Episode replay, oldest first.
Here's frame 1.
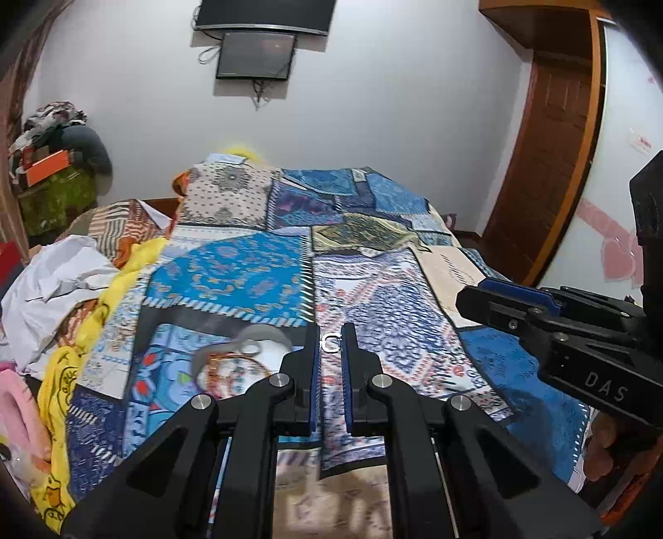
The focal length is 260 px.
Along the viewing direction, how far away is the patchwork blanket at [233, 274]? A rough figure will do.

13 inches

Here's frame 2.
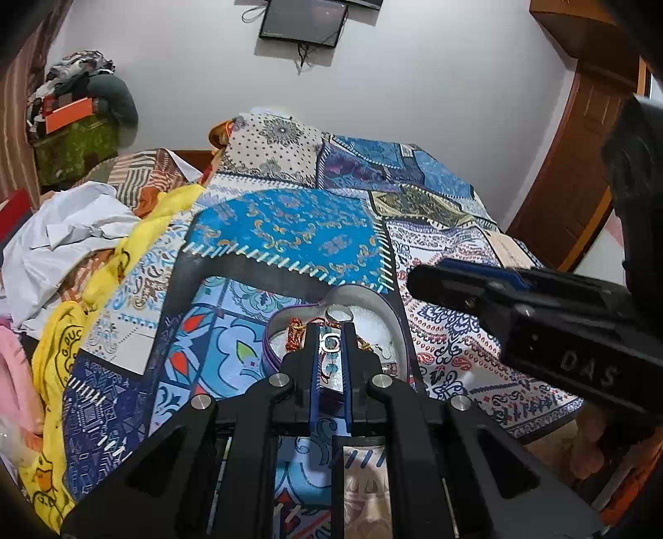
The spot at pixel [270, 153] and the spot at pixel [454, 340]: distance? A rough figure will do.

20 inches

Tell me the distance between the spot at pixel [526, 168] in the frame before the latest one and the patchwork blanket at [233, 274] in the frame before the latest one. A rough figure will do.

87 inches

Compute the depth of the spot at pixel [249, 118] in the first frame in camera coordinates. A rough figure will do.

47 inches

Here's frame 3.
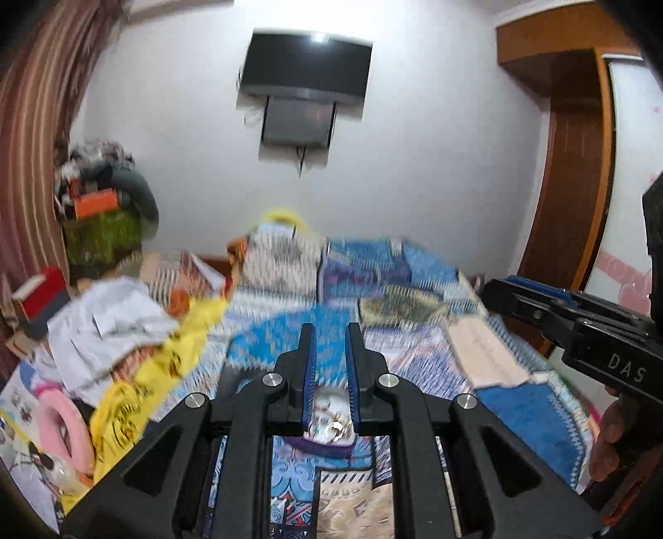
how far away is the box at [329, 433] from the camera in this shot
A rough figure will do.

10 inches

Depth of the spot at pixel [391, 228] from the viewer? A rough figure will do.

66 inches

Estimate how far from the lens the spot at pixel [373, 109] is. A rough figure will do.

52 inches

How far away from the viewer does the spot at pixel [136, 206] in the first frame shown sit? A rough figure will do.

29 inches

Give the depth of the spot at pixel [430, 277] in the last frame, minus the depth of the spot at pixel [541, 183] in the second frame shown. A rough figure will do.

-25 inches

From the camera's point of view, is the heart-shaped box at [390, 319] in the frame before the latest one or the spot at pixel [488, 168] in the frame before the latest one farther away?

the spot at pixel [488, 168] in the frame before the latest one

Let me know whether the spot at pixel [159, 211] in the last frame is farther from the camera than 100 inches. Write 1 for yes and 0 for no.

0

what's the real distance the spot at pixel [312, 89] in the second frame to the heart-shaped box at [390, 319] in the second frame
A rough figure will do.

54 inches

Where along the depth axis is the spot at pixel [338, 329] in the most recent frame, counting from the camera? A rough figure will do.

19 inches

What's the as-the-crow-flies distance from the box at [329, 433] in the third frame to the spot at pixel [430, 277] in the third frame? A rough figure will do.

28 inches

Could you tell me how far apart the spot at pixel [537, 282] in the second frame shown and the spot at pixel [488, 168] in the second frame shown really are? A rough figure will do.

78 inches

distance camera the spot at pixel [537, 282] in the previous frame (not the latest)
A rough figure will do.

4 inches

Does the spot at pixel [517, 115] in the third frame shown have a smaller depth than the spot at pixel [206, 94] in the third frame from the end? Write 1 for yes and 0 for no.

0

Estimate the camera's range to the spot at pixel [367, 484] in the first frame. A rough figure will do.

5 inches

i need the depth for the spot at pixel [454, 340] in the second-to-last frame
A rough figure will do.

7 inches

